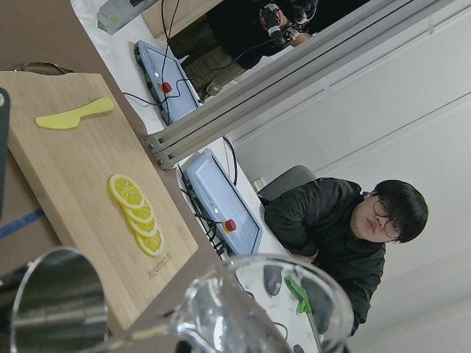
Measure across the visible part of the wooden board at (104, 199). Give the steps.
Actual size ≈ 32.3 cm
Opposite edges: (34, 74), (157, 293)
Size in pixels = √((157 − 34)² + (293 − 74)²) = 251 px
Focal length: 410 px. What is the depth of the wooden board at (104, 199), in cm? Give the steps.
Distance = focal length × actual size / size in pixels = 410 × 32.3 / 251 = 52.8 cm
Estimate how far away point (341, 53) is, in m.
0.615
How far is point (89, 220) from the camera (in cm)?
48.2
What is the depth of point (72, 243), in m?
0.447
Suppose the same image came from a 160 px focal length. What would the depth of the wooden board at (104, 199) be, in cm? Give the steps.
Distance = focal length × actual size / size in pixels = 160 × 32.3 / 251 = 20.6 cm
